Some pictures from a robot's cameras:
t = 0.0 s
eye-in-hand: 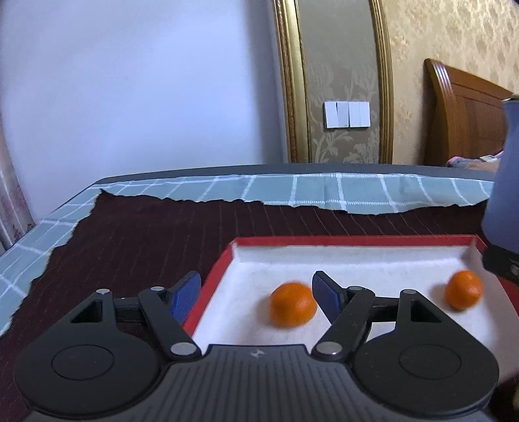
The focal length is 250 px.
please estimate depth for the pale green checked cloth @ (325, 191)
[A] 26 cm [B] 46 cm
B
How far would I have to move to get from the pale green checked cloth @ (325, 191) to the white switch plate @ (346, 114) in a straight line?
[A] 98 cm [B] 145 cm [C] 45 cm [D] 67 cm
C
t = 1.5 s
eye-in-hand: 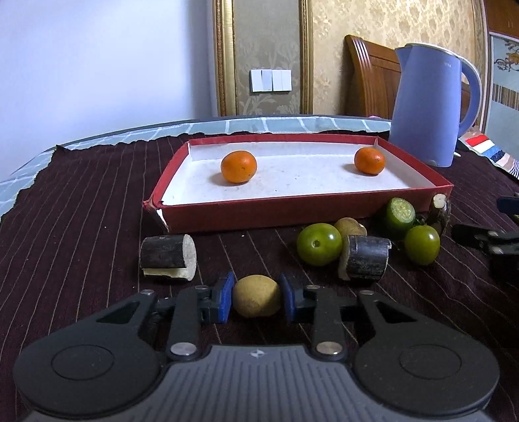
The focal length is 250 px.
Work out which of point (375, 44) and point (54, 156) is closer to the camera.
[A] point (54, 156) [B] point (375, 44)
A
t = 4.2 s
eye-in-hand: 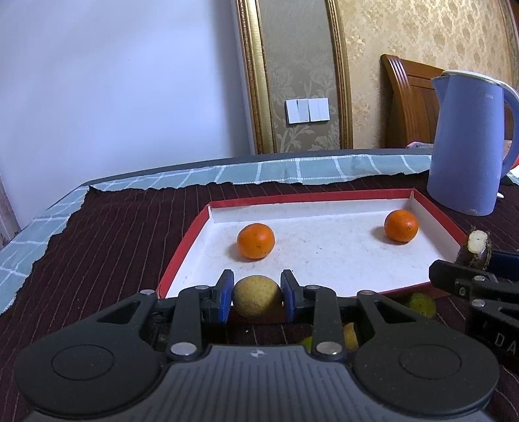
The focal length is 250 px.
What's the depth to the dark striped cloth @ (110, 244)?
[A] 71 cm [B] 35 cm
B
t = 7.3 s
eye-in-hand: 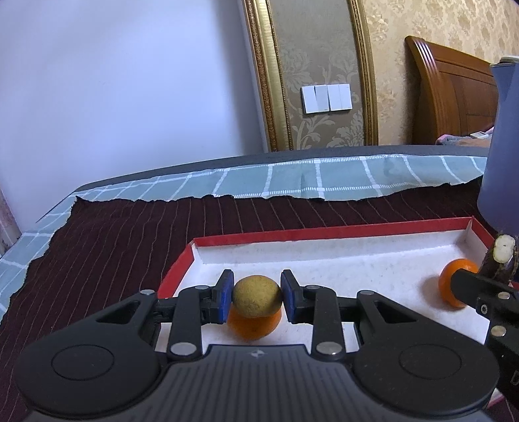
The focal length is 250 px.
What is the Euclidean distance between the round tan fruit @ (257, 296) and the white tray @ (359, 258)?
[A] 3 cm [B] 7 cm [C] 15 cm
C
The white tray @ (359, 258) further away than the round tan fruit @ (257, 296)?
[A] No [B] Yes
B
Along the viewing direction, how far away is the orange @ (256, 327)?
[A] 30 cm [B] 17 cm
B
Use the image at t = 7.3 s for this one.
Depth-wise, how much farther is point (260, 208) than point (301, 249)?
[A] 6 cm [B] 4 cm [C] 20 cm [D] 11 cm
D
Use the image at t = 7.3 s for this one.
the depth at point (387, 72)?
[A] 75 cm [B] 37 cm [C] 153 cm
A
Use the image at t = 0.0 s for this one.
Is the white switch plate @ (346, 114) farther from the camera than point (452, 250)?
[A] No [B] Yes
B
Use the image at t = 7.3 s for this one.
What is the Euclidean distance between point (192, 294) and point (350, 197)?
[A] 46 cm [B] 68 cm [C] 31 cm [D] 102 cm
C
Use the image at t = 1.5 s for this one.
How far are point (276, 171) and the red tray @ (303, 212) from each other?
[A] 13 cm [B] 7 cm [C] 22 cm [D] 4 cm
A
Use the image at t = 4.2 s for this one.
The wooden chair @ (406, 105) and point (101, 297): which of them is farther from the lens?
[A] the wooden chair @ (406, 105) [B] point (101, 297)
A
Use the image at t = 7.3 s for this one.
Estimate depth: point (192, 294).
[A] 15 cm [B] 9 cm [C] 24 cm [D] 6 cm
B
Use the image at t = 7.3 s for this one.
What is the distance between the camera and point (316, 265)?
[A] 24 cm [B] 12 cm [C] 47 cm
A
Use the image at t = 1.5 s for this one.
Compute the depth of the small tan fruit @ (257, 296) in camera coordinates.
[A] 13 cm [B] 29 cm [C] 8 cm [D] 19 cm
A
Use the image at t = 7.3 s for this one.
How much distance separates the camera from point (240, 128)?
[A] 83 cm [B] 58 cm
A
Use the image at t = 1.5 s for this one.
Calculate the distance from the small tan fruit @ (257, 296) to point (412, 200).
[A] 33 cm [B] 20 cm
B
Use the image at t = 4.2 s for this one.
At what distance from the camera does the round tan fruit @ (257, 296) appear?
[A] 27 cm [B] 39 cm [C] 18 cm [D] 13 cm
D
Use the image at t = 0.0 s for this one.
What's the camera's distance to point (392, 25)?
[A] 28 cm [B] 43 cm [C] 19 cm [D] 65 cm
D
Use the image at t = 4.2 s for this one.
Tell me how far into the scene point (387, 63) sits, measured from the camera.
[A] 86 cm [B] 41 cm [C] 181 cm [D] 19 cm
A
